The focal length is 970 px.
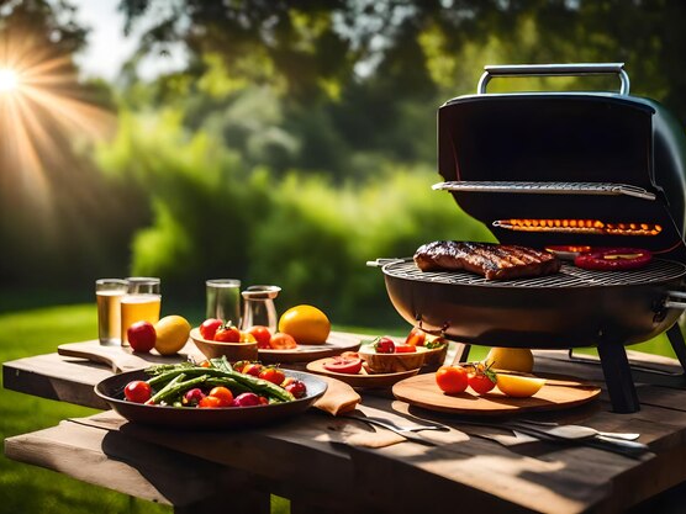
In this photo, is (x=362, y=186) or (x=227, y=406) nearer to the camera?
(x=227, y=406)

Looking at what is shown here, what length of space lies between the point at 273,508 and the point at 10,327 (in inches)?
234

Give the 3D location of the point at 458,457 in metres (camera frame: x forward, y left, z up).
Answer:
(2.23, -0.27, -0.47)

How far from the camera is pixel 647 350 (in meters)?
7.38

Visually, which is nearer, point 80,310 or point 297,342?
point 297,342

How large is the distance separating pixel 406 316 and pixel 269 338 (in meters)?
0.66

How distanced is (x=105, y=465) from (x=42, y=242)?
10.9m

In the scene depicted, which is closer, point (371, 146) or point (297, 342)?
point (297, 342)

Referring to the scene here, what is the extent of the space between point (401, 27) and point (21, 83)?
16.8 ft

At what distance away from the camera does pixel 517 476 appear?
210 centimetres

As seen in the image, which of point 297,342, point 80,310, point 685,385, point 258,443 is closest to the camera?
point 258,443

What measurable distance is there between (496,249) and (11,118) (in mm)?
11599

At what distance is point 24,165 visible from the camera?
43.3 ft

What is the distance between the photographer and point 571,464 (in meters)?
2.20

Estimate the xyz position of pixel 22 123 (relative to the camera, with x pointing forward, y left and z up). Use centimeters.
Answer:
(1336, 443, 184)

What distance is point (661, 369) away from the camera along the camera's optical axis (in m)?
3.39

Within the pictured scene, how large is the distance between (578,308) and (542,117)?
89 centimetres

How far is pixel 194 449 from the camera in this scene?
97.7 inches

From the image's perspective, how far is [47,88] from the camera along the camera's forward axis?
44.6 ft

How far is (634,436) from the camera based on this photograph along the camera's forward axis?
7.76 ft

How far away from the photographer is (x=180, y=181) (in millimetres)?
11411

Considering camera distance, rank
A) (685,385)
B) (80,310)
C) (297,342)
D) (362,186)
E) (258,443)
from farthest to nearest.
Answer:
1. (362,186)
2. (80,310)
3. (297,342)
4. (685,385)
5. (258,443)

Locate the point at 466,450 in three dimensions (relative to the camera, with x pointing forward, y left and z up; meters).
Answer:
(2.29, -0.29, -0.46)
